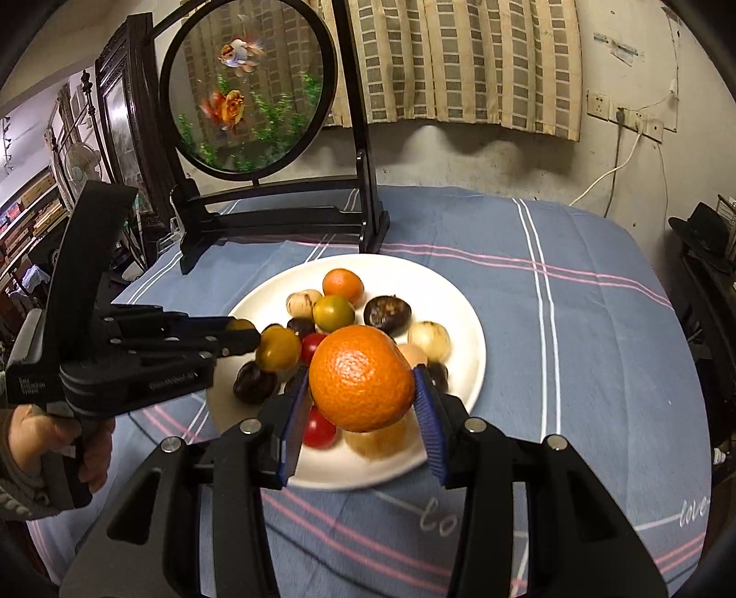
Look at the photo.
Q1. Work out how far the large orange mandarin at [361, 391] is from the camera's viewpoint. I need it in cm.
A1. 9.5 centimeters

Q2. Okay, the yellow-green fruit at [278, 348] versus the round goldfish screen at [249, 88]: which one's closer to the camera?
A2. the yellow-green fruit

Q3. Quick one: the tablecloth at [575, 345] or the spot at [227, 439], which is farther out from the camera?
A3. the tablecloth at [575, 345]

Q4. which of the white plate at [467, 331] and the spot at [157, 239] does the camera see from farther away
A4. the spot at [157, 239]

